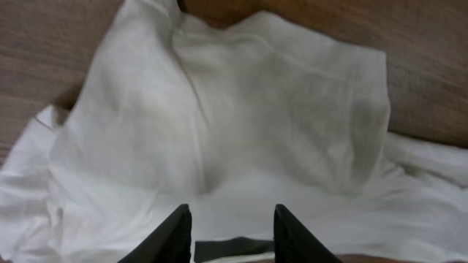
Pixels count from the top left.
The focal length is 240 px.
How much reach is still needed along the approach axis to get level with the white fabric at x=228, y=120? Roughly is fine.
0.06 meters.

